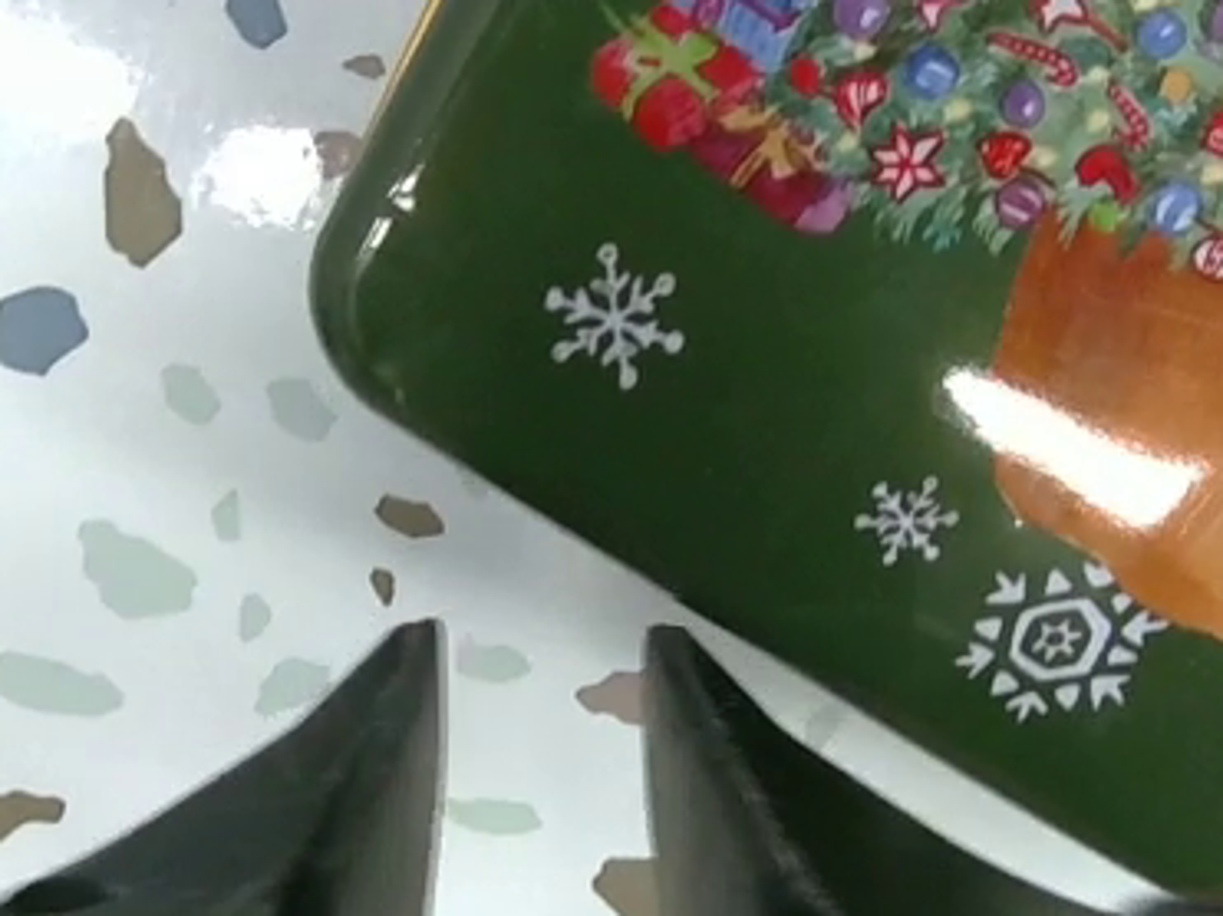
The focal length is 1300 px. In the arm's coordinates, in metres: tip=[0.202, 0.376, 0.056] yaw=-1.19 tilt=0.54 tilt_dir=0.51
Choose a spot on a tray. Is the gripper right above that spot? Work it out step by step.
Tray: pixel (964, 186)
Where the gripper would land: (568, 518)
Error right in the picture: about 0.038 m
Error up in the picture: about 0.055 m
Picture right, in the arm's axes = (cos(yaw), sin(yaw)) = (cos(-1.19), sin(-1.19)) = (0.372, -0.928)
Picture up, in the arm's axes = (-sin(yaw), cos(yaw)) = (0.928, 0.372)
Move = error right * picture right + error up * picture up = 0.038 * (0.372, -0.928) + 0.055 * (0.928, 0.372) = (0.065, -0.015) m
New position = tip + move = (0.202, 0.376) + (0.065, -0.015) = (0.267, 0.361) m
Length of the move = sqrt(0.065^2 + (-0.015)^2) = 0.067 m
Lined up (within 0.02 m)? 0.067 >= 0.02, so no
